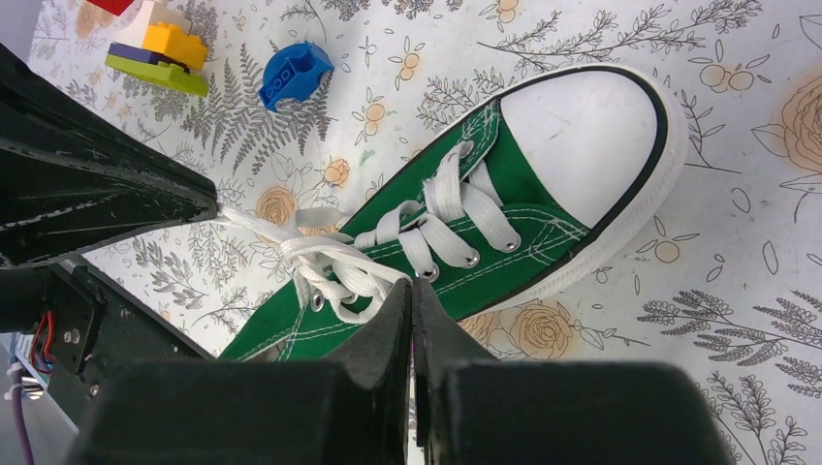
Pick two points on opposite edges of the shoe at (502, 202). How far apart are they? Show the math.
True span ≈ 21.2 cm
Edges: (266, 301), (686, 126)
Apparent span = √((686 − 266)² + (301 − 126)²) = 455 px
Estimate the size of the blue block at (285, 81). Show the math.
True span ≈ 5.2 cm
Edges: (264, 103), (319, 48)
Apparent span = √((319 − 264)² + (103 − 48)²) = 78 px
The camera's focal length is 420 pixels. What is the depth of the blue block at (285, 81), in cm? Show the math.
Depth = focal length × true span ÷ apparent span = 420 × 5.2 ÷ 78 = 28.0 cm
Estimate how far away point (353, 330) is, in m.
0.18
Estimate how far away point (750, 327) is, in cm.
16.3
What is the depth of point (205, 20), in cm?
34.4
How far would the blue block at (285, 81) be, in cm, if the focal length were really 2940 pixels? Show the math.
Depth = focal length × true span ÷ apparent span = 2940 × 5.2 ÷ 78 = 196.0 cm
